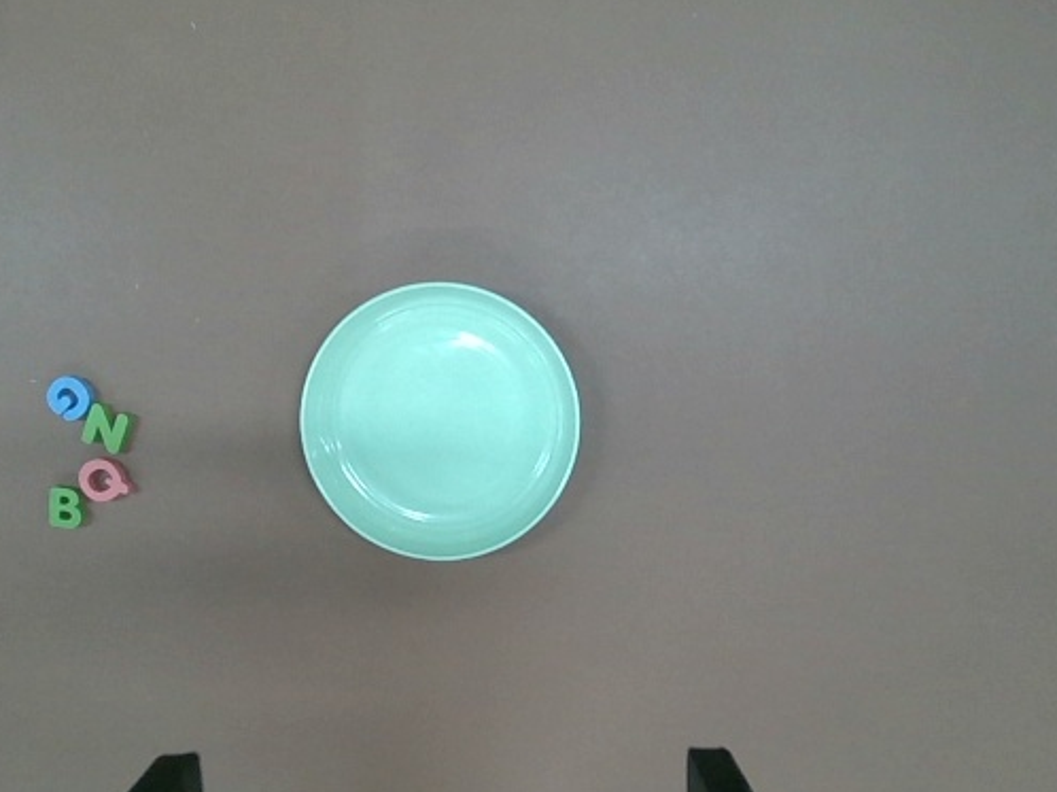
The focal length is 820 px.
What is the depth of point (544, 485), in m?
0.60
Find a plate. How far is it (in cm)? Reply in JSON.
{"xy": [440, 400], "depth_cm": 60.2}
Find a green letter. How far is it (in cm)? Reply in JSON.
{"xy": [115, 429], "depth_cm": 60.9}
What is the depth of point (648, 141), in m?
0.57
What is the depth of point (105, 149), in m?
0.58
